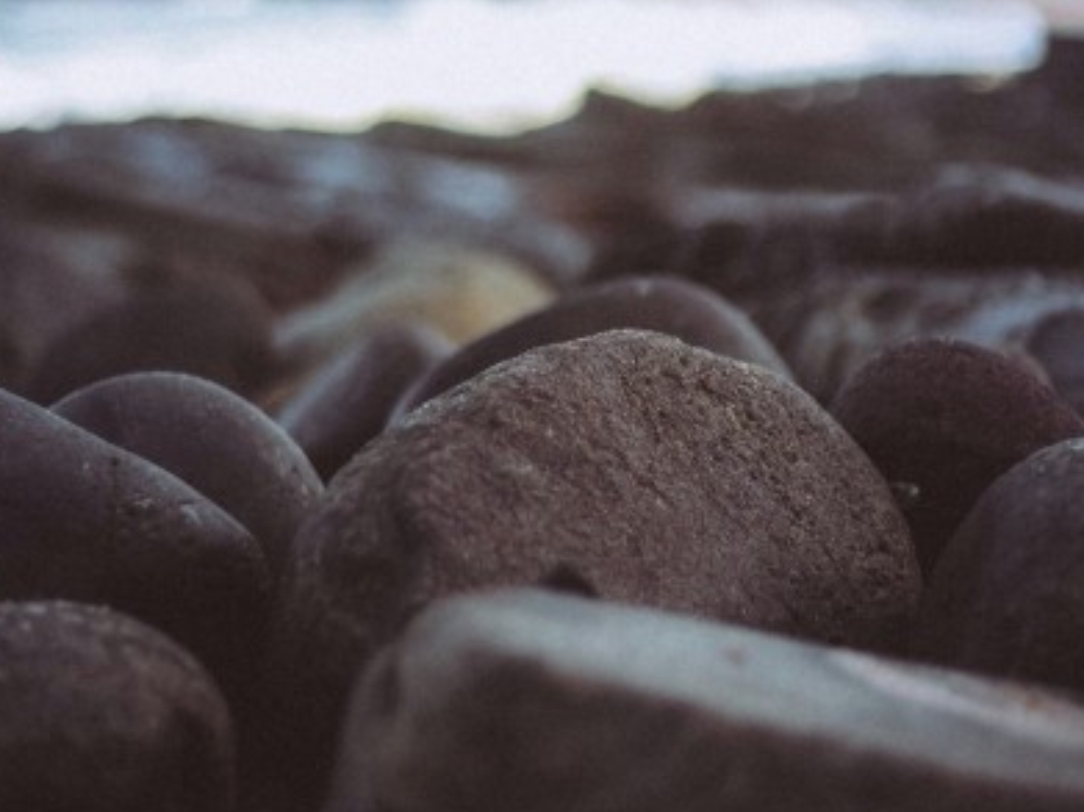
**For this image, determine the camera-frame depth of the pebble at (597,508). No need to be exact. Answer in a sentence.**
The pebble at (597,508) appears at a camera distance of 68 cm.

